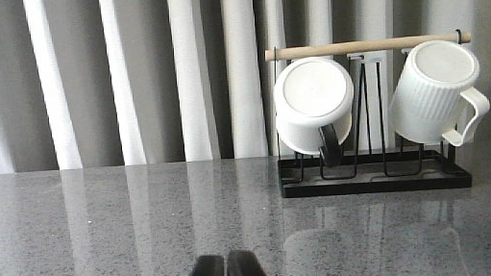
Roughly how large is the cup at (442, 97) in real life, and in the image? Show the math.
Physical span ≈ 11.7 cm
Edges: (426, 143), (461, 46)
Span in pixels = √((461 - 426)² + (143 - 46)²) = 103 px
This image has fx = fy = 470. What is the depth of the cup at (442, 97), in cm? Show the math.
Distance = focal length · physical span / span in pixels = 470 · 11.7 / 103 = 53.4 cm
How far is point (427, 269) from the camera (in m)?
0.393
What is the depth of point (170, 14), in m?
0.732
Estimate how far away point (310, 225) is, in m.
0.500
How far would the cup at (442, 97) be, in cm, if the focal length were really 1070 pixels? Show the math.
Distance = focal length · physical span / span in pixels = 1070 · 11.7 / 103 = 121.5 cm
